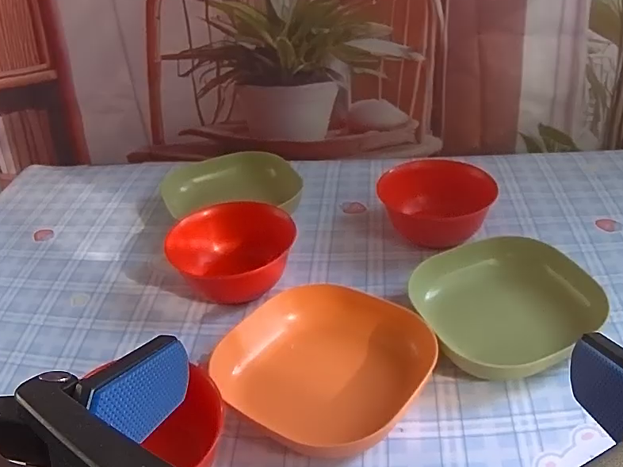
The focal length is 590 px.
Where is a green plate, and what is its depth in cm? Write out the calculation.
Pixel: (237, 177)
Opposite edges: (160, 187), (301, 180)
Span in the image = sqrt((301 - 160)^2 + (187 - 180)^2) = 141 px
Actual span ≈ 16.1 cm
Distance = focal length * actual span / span in the image = 590 * 16.1 / 141 = 67.4 cm
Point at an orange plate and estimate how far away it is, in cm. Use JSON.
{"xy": [325, 366], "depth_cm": 43.8}
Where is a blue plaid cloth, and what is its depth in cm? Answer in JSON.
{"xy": [60, 277], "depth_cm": 53.6}
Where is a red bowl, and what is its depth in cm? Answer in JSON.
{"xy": [232, 248], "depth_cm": 55.3}
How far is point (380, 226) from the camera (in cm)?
61.2
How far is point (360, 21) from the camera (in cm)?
76.9
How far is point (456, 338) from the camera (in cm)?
45.8
